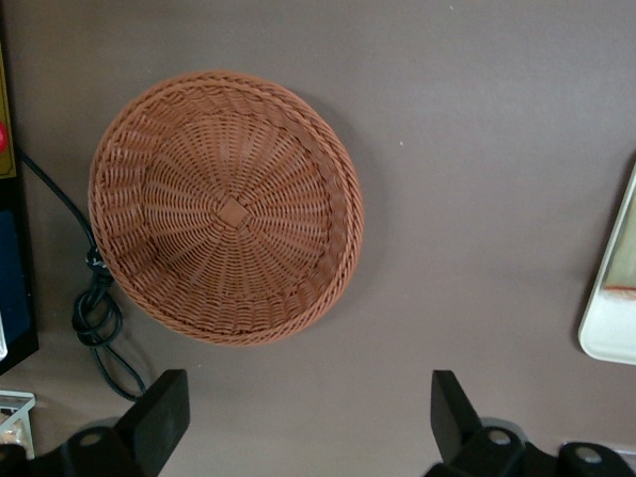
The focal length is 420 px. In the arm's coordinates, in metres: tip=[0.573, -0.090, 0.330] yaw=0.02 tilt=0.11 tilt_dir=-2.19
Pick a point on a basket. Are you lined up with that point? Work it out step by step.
Basket: at (224, 207)
Where the gripper would land: (347, 230)
Offset right in the picture ≈ -0.141 m
Offset up in the picture ≈ 0.017 m
Picture right, in the arm's axes = (cos(yaw), sin(yaw)) = (cos(0.02), sin(0.02)) = (1.000, 0.020)
Picture up, in the arm's axes = (-sin(yaw), cos(yaw)) = (-0.020, 1.000)
Move = offset right × picture right + offset up × picture up = -0.141 × (1.000, 0.020) + 0.017 × (-0.020, 1.000) = (-0.141, 0.014) m
Goal = tip + move = (0.573, -0.090) + (-0.141, 0.014) = (0.432, -0.076) m
Length of the move = √((-0.141)² + 0.014²) = 0.142 m
Lined up (within 0.02 m)? 0.142 ≥ 0.02, so no
